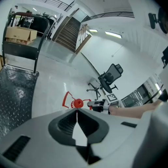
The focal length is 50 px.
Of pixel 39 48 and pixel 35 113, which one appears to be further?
pixel 35 113

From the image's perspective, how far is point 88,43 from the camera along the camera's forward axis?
3.882 metres

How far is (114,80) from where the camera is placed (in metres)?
1.564

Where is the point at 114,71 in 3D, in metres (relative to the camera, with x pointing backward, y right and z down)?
(-1.466, 0.988, -0.397)

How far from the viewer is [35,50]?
0.981ft

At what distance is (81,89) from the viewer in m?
1.364

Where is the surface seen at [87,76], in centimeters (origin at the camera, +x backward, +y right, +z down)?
(-158.8, 12.3, -23.7)

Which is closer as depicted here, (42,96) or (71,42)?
(42,96)

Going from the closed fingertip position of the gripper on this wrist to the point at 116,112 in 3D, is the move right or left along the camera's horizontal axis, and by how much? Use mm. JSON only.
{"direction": "right", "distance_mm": 187}

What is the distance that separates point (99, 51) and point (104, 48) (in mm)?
340

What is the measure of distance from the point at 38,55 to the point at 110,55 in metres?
3.134

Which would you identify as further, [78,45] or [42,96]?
[78,45]

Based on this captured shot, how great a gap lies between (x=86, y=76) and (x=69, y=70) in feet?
1.978

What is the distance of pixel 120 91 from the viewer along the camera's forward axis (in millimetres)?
1890

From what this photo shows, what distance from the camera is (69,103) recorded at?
2.773 feet

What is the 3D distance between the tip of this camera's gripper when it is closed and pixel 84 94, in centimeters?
122.4

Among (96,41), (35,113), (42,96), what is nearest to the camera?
(35,113)

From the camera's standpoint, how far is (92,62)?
3289 mm

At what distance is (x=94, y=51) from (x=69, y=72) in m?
3.196

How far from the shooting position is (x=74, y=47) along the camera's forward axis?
2.485m

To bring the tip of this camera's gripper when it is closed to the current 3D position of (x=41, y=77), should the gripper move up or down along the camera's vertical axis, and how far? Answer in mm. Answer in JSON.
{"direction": "up", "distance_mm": 170}

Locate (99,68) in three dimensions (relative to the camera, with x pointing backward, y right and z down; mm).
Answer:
(-2847, 914, -896)

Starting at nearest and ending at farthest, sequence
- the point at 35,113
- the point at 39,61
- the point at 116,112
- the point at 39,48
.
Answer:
the point at 116,112 → the point at 39,48 → the point at 35,113 → the point at 39,61

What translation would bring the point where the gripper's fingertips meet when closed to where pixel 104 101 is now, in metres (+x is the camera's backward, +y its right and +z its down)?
(-0.178, 0.136, 0.056)

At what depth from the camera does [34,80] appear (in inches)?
17.83

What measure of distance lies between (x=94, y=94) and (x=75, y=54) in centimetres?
231.4

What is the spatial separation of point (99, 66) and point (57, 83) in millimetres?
2661
